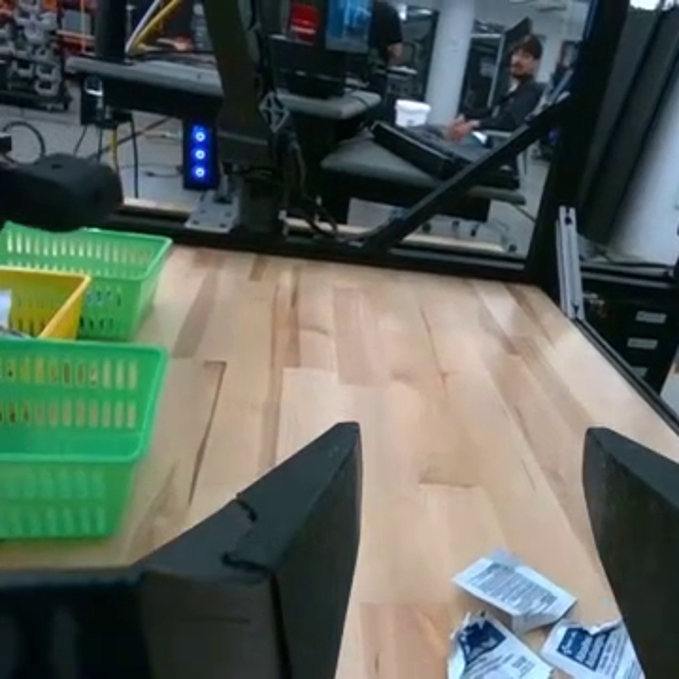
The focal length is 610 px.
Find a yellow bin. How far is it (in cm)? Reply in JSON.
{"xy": [48, 291], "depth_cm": 43.6}
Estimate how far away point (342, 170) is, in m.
1.003
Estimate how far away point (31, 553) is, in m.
0.280
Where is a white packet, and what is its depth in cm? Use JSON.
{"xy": [500, 581], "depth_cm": 31.5}
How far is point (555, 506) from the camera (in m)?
0.386
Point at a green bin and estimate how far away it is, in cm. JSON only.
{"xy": [23, 414], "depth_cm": 35.3}
